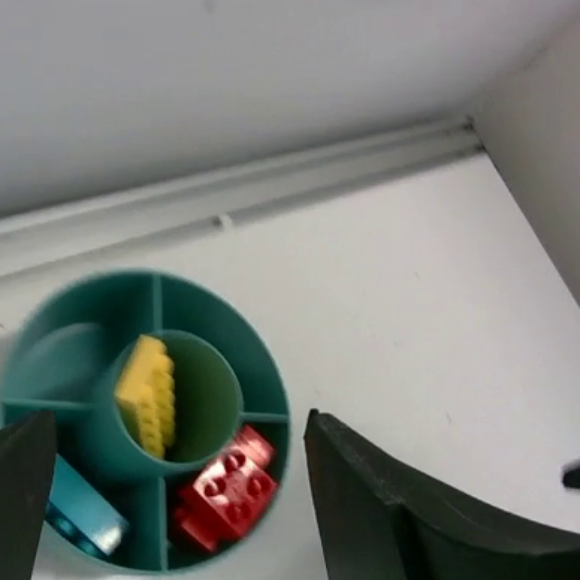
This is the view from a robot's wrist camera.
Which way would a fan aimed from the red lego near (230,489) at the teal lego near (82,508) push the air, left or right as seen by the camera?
left
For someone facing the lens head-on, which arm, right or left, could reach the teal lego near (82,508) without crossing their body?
right
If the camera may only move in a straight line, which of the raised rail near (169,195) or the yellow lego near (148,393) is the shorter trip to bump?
the yellow lego
